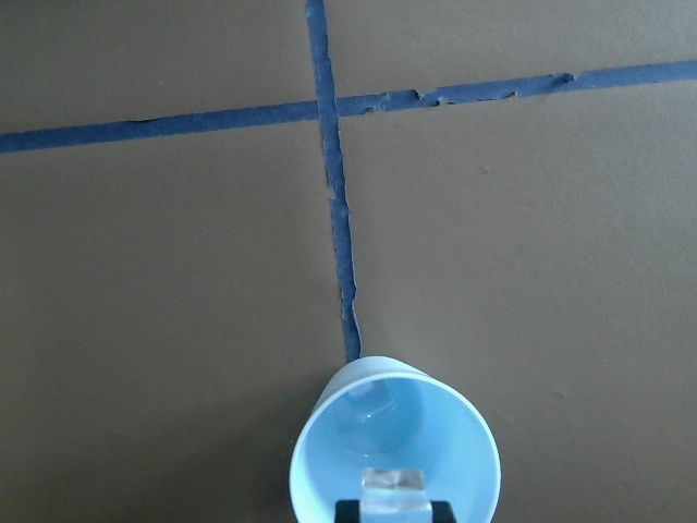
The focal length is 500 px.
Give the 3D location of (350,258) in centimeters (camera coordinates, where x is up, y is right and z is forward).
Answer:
(0.1, 0.0, 26.5)

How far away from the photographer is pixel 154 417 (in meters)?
0.264

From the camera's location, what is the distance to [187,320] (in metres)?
0.263

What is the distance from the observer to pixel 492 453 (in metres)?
0.184

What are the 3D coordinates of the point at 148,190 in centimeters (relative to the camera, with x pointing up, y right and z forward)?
(3.6, -10.4, 26.2)

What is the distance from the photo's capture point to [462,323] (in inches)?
10.50

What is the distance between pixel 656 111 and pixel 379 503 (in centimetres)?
24.7

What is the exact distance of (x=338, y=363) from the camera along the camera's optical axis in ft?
0.870

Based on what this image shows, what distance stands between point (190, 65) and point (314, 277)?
0.417 ft

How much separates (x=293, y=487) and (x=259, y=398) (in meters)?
0.092

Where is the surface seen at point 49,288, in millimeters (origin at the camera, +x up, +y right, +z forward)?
(-15, -156, 261)

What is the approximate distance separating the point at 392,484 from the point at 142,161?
0.662ft

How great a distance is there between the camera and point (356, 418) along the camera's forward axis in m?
0.259

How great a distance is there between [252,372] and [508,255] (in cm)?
14.8

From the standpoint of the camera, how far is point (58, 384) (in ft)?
0.860

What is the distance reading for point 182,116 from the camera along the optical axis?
0.261 metres

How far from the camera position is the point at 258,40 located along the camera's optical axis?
0.858 feet

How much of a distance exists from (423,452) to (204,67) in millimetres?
225
